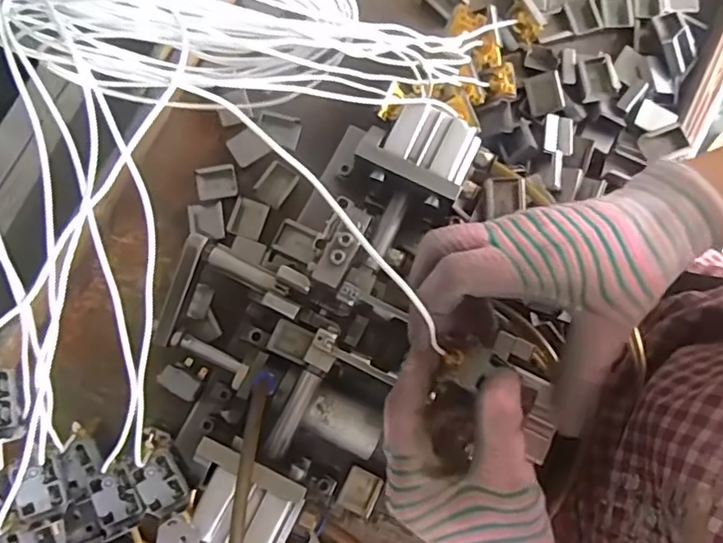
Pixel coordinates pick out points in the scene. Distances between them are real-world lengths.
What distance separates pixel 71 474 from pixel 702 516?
1.199ft

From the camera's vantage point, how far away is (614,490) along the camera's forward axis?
1.115ft

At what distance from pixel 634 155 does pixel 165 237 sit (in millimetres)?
382

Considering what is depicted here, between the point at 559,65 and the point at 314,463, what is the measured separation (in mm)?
369

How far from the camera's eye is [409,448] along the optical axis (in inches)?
11.24

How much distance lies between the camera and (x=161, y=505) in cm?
34.2

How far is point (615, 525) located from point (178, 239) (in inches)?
14.52

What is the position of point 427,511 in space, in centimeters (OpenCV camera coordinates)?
(3.2, 11.6, 27.9)

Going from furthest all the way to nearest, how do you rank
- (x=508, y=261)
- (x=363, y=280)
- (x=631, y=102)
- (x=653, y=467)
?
1. (x=631, y=102)
2. (x=363, y=280)
3. (x=653, y=467)
4. (x=508, y=261)

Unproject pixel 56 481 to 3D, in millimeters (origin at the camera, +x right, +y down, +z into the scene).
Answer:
(-173, 119, 331)

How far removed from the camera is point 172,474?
0.345 metres

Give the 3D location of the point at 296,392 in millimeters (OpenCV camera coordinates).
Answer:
(-45, 84, 401)

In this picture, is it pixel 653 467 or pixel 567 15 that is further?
pixel 567 15

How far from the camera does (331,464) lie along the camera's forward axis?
16.77 inches

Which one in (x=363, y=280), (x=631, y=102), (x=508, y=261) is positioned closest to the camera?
(x=508, y=261)

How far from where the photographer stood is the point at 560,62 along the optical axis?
18.57 inches

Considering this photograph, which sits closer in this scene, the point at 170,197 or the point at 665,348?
the point at 665,348

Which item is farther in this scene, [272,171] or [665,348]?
[272,171]

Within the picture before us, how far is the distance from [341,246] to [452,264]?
0.389ft

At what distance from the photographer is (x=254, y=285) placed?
1.298 ft

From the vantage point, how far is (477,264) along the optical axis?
27.1 centimetres

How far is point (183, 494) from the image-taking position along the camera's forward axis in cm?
35.0
